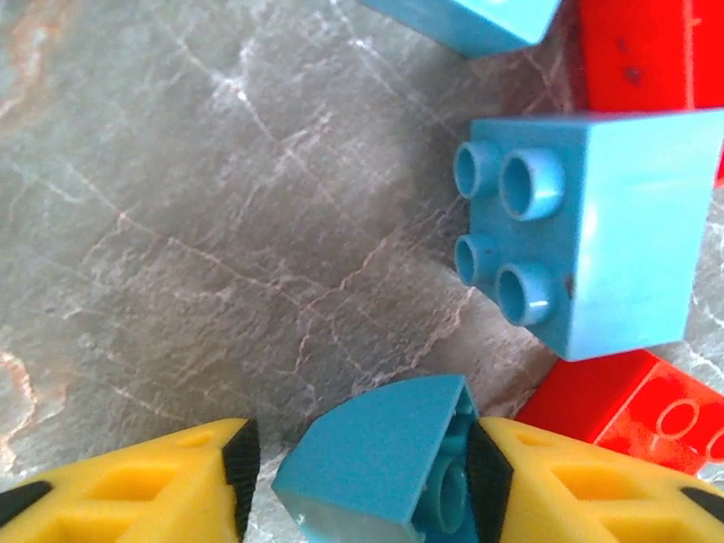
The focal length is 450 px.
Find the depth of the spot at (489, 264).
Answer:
approx. 7.4 cm
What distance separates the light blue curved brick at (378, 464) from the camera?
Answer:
approx. 7.9 cm
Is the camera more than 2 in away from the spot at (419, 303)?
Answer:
yes
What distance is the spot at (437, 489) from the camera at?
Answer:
approx. 8.0 cm
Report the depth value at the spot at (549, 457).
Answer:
approx. 7.1 cm
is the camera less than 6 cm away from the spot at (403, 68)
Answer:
no
